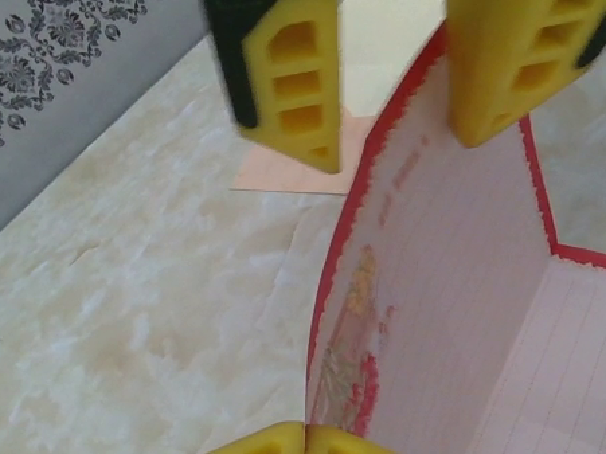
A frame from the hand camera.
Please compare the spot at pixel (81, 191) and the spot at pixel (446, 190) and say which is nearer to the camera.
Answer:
The spot at pixel (446, 190)
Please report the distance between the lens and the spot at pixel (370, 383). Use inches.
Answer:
Roughly 5.2 inches
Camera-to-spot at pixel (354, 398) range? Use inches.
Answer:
Roughly 5.0 inches
